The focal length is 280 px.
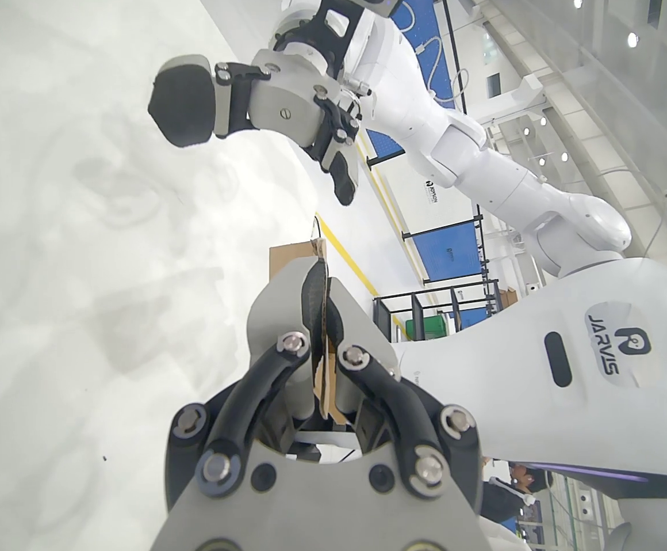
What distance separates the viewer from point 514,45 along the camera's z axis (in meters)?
4.620

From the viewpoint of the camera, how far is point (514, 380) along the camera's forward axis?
374mm

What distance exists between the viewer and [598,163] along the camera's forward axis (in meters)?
3.849

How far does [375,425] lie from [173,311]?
309mm

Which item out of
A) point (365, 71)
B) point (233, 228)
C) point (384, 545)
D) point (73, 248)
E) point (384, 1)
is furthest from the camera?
point (233, 228)

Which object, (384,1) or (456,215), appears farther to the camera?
(456,215)

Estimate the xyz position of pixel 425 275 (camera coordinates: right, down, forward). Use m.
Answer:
(1.413, 0.001, 4.280)

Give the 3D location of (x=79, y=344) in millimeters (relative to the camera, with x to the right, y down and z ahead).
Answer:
(-223, 60, 224)

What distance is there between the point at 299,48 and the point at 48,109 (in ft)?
0.781

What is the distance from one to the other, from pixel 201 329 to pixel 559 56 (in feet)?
21.362

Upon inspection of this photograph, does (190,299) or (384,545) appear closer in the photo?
(384,545)

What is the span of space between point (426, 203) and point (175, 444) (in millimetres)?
3949

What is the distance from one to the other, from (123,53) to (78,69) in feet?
0.238

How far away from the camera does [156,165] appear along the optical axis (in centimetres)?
32.6

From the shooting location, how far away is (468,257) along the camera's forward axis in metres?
3.899

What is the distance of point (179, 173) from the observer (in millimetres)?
355

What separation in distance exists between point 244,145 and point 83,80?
254mm

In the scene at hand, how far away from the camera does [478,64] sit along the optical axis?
15.832 feet

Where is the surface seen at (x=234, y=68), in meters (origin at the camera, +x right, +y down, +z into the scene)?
(-0.069, -0.143, 0.187)

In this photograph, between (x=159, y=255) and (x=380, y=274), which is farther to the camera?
(x=380, y=274)

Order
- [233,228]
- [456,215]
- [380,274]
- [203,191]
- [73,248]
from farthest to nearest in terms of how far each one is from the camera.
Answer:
[456,215], [380,274], [233,228], [203,191], [73,248]

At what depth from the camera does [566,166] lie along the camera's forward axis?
445.6 centimetres

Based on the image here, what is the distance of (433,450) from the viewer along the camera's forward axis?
0.060 m
